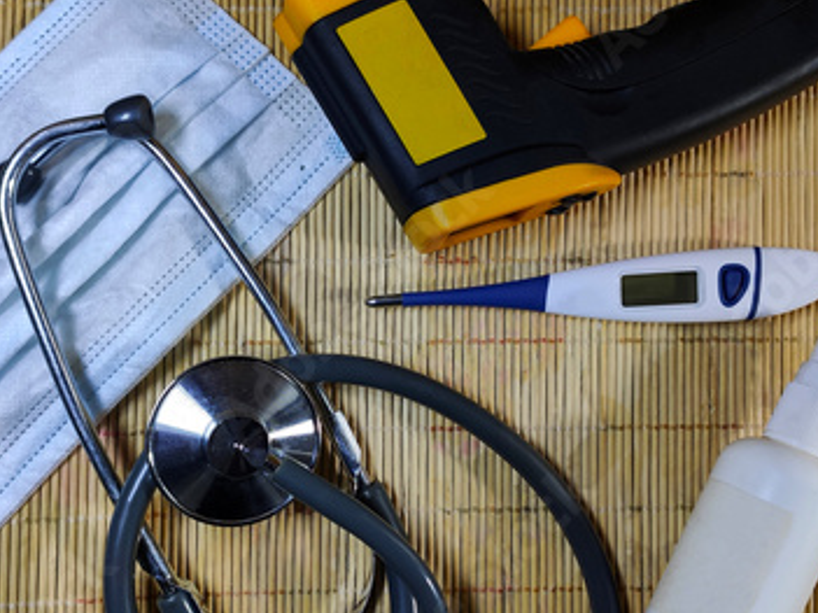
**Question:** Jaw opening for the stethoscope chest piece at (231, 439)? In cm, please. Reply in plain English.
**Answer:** Width-wise, the stethoscope chest piece at (231, 439) comes in at 4.6 centimeters.

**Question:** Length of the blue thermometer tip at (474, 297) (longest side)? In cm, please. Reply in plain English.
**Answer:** The span of the blue thermometer tip at (474, 297) along its longest direction is 5.1 centimeters.

